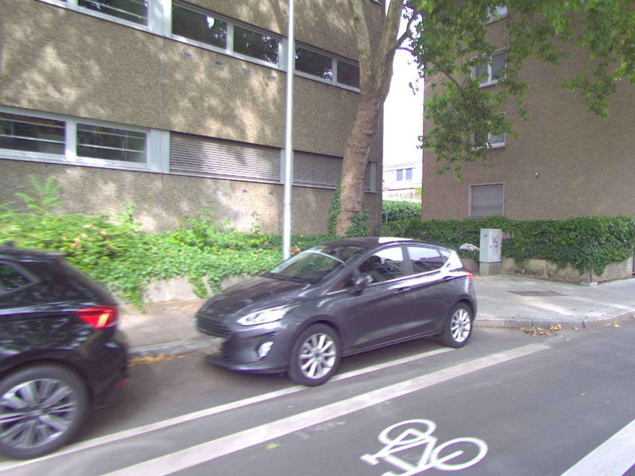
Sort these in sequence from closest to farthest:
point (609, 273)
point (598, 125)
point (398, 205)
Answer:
1. point (609, 273)
2. point (598, 125)
3. point (398, 205)

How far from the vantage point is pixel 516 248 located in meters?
13.1

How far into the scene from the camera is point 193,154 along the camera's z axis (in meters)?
13.7

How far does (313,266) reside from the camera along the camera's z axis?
527cm

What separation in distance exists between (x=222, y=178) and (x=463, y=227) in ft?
26.2

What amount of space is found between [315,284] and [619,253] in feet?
36.4

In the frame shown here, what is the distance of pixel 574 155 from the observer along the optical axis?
16.6m

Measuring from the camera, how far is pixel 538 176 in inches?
701

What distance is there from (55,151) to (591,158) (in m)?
18.1

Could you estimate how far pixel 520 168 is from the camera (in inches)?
725

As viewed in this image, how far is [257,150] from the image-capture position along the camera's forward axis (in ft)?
49.2

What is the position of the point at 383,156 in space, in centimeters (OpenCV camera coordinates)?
(278, -328, 1838)

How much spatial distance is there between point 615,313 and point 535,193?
36.2ft

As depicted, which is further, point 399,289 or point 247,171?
point 247,171

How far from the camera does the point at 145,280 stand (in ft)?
24.6

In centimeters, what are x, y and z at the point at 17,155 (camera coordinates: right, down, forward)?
(-723, -191, 1125)

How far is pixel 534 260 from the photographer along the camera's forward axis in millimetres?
12738

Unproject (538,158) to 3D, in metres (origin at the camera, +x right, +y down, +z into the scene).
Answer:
(9.09, -3.14, 17.79)

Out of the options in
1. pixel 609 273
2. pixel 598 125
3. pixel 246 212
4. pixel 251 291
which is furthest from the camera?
pixel 598 125

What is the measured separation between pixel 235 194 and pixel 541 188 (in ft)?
40.1

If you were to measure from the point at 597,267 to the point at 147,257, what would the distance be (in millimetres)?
10973

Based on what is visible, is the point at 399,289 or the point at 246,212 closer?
the point at 399,289

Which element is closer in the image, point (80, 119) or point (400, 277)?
point (400, 277)
